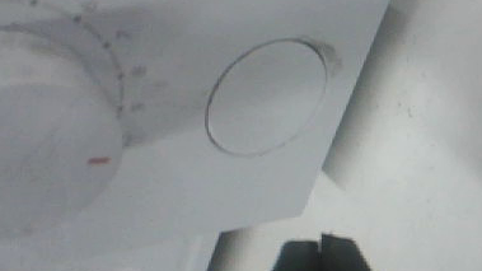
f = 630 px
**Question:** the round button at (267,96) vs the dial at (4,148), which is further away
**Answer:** The round button

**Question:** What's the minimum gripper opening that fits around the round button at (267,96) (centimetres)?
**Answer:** 3.5 centimeters

